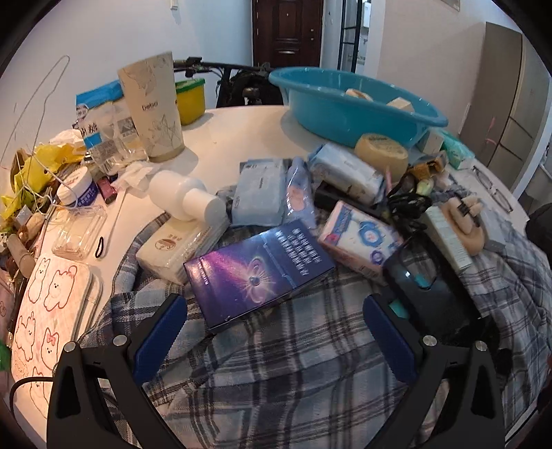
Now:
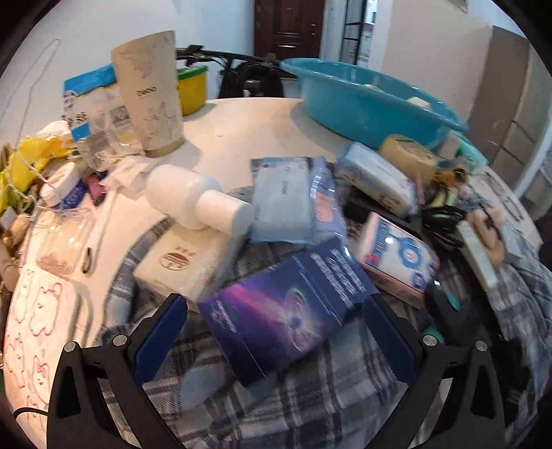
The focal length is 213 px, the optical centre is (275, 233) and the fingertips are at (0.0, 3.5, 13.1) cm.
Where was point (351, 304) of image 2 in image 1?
[306, 272]
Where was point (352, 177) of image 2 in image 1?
[321, 172]
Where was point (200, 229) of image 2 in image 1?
[190, 219]
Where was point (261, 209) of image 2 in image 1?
[240, 201]
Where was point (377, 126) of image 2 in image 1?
[356, 127]
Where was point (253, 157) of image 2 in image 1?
[242, 160]
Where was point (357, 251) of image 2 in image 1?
[320, 233]
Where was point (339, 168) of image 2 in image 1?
[311, 165]
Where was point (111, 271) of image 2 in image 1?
[120, 254]
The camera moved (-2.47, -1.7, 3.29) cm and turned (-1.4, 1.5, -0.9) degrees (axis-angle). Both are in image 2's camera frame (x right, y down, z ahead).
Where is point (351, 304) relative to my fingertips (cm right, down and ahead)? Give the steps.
Same point in image 1: (306, 272)
Lens distortion: too large to triangulate
Depth: about 11.0 cm
Right of the camera: about 4.3 cm
Down from the camera: about 4.0 cm
From the fingertips = (right, down, depth) - fingertips = (4.3, 4.0, 11.0) - (0.0, 3.5, 13.1) = (4.3, 0.5, -2.1) cm
Would the fingertips close on that exact spot? maybe
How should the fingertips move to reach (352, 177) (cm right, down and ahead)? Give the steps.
Same point in image 1: (321, 172)
Lens distortion: too large to triangulate
Depth: about 17.3 cm
Right of the camera: about 6.7 cm
Down from the camera: about -4.9 cm
From the fingertips = (right, down, depth) - fingertips = (6.7, -4.9, 17.3) - (0.0, 3.5, 13.1) = (6.7, -8.4, 4.2) cm
Would the fingertips close on that exact spot? no
